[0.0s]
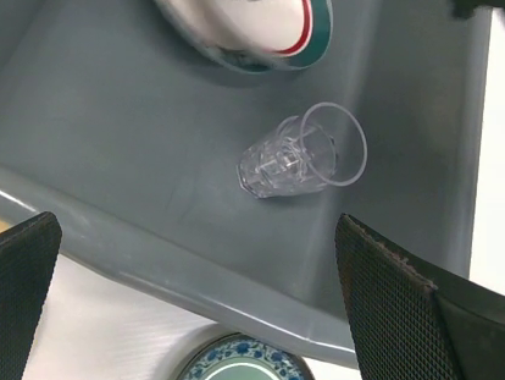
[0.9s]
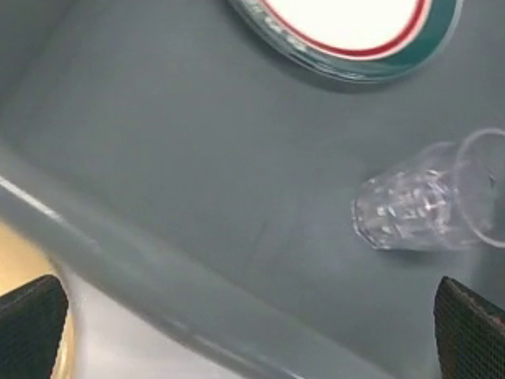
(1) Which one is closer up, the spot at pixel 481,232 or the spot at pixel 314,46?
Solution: spot at pixel 481,232
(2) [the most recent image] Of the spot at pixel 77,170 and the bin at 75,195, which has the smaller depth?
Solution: bin at 75,195
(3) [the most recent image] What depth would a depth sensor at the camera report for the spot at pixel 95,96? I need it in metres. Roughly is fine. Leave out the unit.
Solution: 0.36
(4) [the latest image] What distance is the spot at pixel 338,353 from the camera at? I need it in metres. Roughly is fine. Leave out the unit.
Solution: 0.23
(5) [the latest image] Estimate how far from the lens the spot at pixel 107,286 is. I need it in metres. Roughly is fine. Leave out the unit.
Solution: 0.21
